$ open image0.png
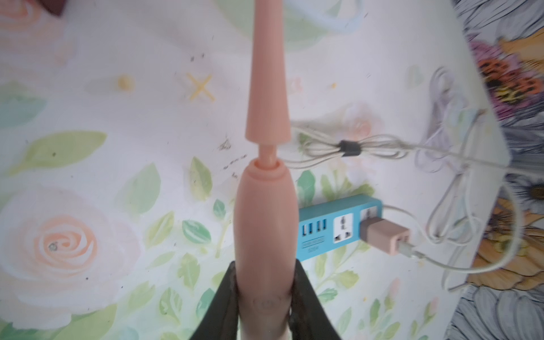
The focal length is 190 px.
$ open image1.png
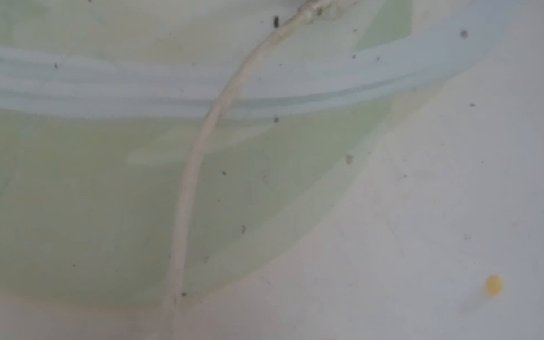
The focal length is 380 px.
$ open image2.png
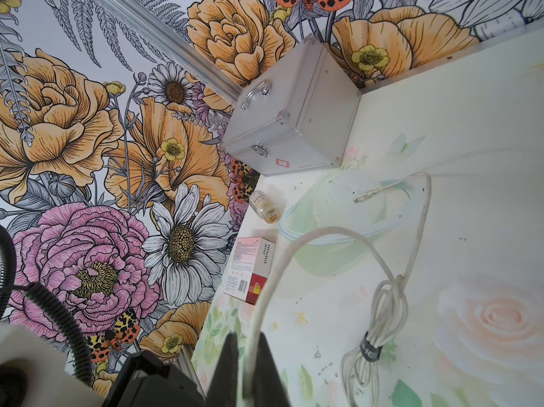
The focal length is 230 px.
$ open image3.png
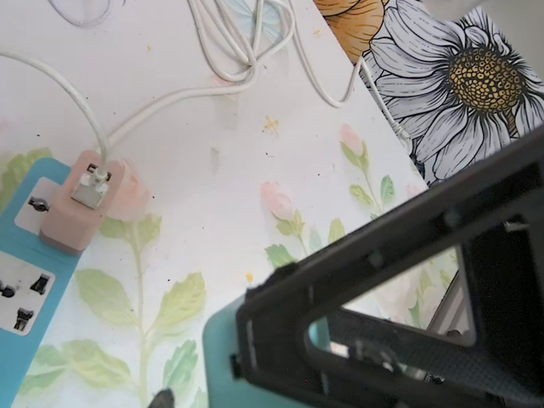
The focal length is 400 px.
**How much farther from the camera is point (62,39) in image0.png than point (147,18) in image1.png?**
1.3 in

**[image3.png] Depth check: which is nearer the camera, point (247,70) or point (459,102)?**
point (247,70)

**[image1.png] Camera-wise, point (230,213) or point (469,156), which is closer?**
point (230,213)

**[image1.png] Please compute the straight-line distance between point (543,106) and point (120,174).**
5.7 in

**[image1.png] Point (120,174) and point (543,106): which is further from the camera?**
point (543,106)

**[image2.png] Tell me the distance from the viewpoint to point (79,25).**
18.7 in

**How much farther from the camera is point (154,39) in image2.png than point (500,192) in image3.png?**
19.0 in

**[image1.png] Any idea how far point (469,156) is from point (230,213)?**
3.3 in

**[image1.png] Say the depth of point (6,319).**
3.7 in

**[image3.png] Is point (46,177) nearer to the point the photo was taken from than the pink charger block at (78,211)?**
no

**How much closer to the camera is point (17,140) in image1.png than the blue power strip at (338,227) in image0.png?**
6.2 in

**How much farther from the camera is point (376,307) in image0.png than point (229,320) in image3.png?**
10.6 in

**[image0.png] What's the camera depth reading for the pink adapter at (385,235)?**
9.4 in

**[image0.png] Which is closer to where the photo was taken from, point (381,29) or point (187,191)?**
point (187,191)

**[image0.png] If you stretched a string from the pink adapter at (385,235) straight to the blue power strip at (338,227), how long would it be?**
2.2 in

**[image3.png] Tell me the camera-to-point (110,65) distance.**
13.6 in

